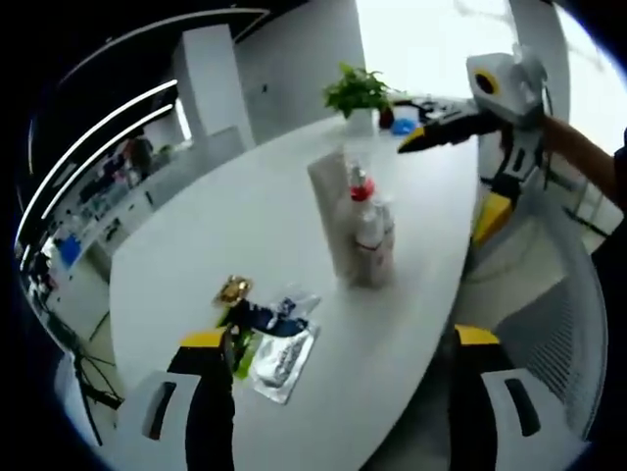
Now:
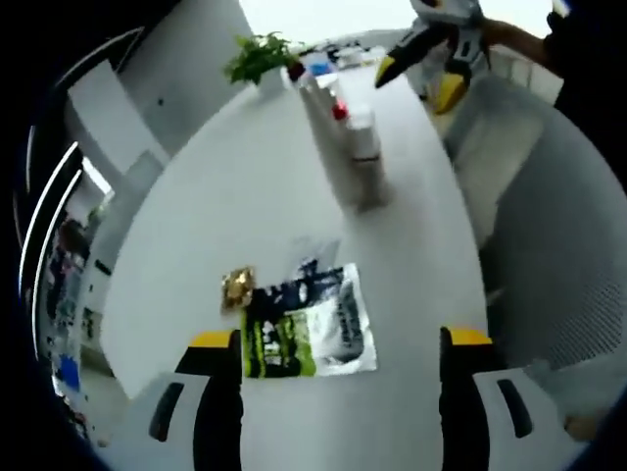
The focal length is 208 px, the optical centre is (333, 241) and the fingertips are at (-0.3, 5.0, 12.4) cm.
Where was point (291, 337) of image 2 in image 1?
[244, 346]
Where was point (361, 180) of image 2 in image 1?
[359, 262]
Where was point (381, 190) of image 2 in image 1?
[375, 276]
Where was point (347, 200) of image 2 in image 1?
[342, 272]
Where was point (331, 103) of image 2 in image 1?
[357, 183]
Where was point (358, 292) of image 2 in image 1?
[307, 346]
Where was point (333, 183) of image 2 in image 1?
[334, 253]
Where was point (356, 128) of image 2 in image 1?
[363, 217]
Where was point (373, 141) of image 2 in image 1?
[376, 234]
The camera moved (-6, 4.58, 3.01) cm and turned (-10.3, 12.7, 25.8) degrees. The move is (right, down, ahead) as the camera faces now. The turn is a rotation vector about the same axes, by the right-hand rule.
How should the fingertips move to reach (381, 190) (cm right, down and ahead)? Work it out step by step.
Same point in image 1: (375, 276)
Lens distortion: small
With the camera's turn undone = (375, 276) rotated by (10.3, -12.7, -25.8) degrees = (332, 228)
Shift in x = 332 - 381 = -49 px
Pixels from centre = 332 - 333 = -1 px
Depth = (focal length × move right - pixels from centre × move ahead) / shift = (208 × (-6) - (-1) × 3.01) / (-49) = (-1248 - (-3.01)) / (-49) = -1244.99 / (-49) = 25.4 cm
Right of the camera ≈ 6.1 cm
Down from the camera ≈ -6.4 cm
From the fingertips = (right, down, depth) - fingertips = (6.1, -6.4, 25.4) - (-0.3, 5.0, 12.4) = (6.4, -11.4, 13.0) cm
Would closing now pinch that exact spot? no
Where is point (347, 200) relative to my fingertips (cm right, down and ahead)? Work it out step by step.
Same point in image 1: (342, 272)
Lens distortion: small
With the camera's turn undone = (342, 272) rotated by (10.3, -12.7, -25.8) degrees = (301, 239)
Shift in x = 301 - 347 = -46 px
Pixels from centre = 301 - 333 = -32 px
Depth = (focal length × move right - pixels from centre × move ahead) / shift = (208 × (-6) - (-32) × 3.01) / (-46) = (-1248 - (-96.32)) / (-46) = -1151.68 / (-46) = 25.0 cm
Right of the camera = (x - centre x) × depth / focal length = (347 - 333) × 25.0 / 208 = 1.7 cm
Down from the camera = (y - centre y) × depth / focal length = (200 - 241) × 25.0 / 208 = -4.9 cm
From the fingertips = (right, down, depth) - fingertips = (1.7, -4.9, 25.0) - (-0.3, 5.0, 12.4) = (2.0, -9.9, 12.6) cm
Would closing now pinch that exact spot? no
